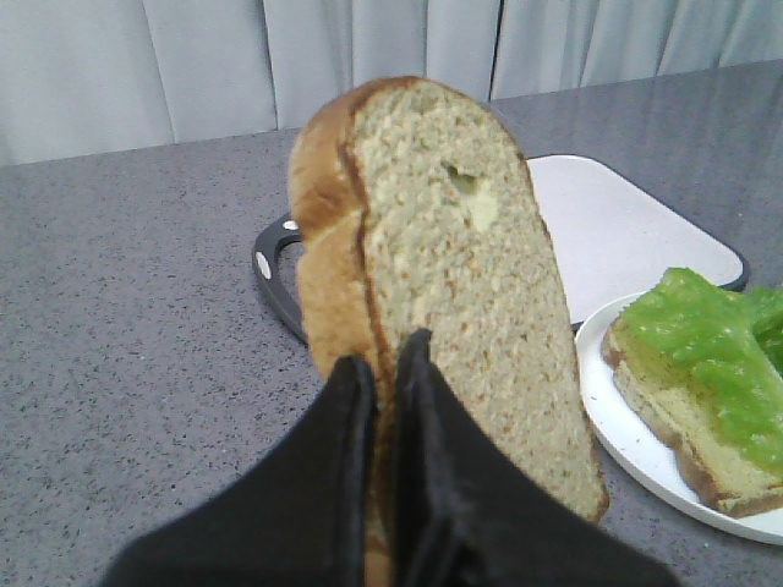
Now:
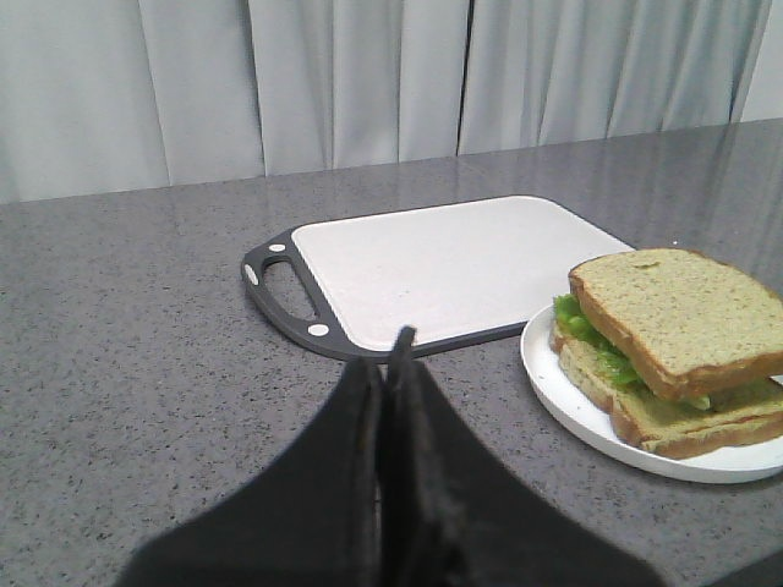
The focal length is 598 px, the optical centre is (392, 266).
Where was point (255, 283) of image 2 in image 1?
[267, 276]
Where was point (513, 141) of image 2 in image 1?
[552, 82]
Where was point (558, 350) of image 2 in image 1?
[614, 365]
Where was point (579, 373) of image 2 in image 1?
[639, 399]
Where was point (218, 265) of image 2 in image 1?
[228, 247]
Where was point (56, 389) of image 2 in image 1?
[52, 409]
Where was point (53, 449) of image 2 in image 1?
[47, 487]
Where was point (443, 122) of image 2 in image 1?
[475, 63]
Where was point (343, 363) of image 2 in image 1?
hidden
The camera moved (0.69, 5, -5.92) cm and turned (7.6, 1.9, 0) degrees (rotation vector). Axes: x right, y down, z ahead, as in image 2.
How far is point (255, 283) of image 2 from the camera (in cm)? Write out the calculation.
Same point in image 1: (267, 276)
Lens distortion: small
Corrected for the turn = (267, 276) rotated by (-7.6, -1.9, 0) degrees = (245, 356)
Disparity in y = 356 − 283 = 73 px
Pixels from centre = 356 − 266 = 90 px
Depth = (focal length × move down − pixels from centre × move ahead) / disparity = (598 × 5 − 90 × (-5.92)) / 73 = (2990 − (-532.8)) / 73 = 3522.8 / 73 = 48.3 cm
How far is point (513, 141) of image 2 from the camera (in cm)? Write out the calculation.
Same point in image 1: (552, 82)
Lens distortion: small
Corrected for the turn = (552, 82) rotated by (-7.6, -1.9, 0) degrees = (526, 167)
Disparity in y = 167 − 141 = 26 px
Pixels from centre = 167 − 266 = -99 px
Depth = (focal length × move down − pixels from centre × move ahead) / disparity = (598 × 5 − (-99) × (-5.92)) / 26 = (2990 − 586.08) / 26 = 2403.92 / 26 = 92.5 cm
